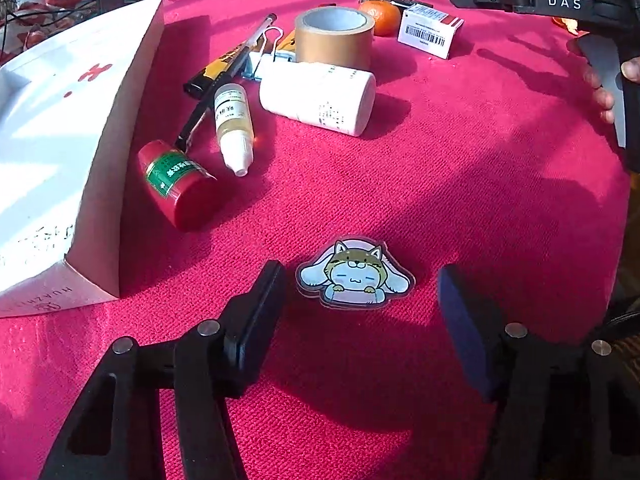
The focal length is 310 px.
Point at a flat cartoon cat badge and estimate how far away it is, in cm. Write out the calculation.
Location: (356, 275)
Endpoints: (295, 274), (411, 274)
Apparent span = 411 - 295 = 116 px
Real span ≈ 4.4 cm
Depth = focal length × real span / apparent span = 310 × 4.4 / 116 = 11.8 cm
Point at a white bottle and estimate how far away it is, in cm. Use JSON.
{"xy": [317, 98], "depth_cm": 15.0}
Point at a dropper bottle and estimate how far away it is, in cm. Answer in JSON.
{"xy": [234, 128], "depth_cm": 14.6}
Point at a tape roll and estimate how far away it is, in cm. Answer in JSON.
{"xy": [333, 35], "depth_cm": 15.7}
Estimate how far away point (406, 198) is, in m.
0.151
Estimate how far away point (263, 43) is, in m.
0.205
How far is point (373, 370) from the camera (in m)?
0.102
